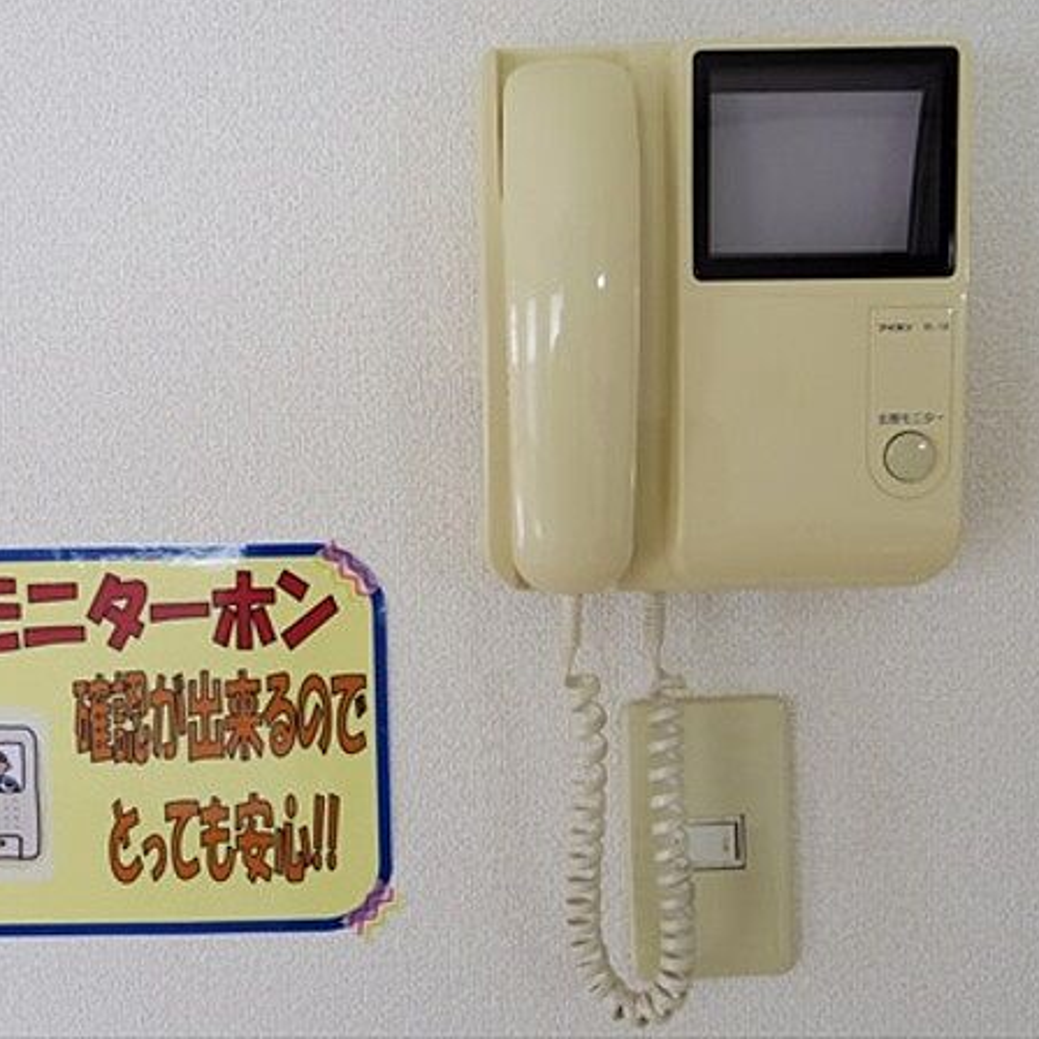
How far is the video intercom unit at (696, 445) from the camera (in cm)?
49.4
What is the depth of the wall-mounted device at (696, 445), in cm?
49.4
